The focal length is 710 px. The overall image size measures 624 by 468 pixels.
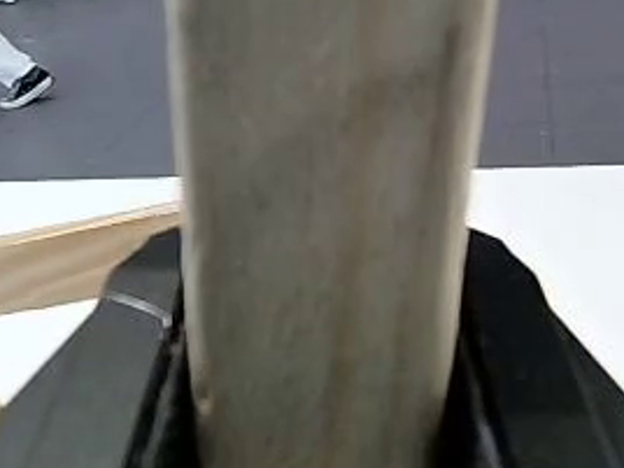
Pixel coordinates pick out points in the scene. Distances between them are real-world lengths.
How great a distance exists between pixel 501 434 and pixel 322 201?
0.077 feet

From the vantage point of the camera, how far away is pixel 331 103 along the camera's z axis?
0.053m

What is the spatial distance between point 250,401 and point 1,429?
20 millimetres

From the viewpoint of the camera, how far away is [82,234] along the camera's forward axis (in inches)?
7.12

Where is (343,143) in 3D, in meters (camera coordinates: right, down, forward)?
(0.002, -0.007, 0.054)

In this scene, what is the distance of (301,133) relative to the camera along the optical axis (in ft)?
0.178

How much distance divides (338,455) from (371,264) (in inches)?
0.74

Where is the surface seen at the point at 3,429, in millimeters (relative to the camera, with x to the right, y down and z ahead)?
(-25, 16, 59)

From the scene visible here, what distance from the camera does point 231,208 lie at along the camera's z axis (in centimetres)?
5.6

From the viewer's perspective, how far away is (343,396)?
6.2cm

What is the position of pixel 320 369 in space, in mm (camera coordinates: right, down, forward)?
(1, 11, 61)

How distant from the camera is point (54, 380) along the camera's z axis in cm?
6.2

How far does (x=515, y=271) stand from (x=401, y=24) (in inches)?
1.27

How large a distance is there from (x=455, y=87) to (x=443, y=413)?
0.100ft

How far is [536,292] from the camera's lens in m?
0.070

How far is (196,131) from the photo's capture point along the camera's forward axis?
5.4 centimetres

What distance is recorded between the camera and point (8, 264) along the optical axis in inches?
7.18

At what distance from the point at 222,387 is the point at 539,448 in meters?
0.026
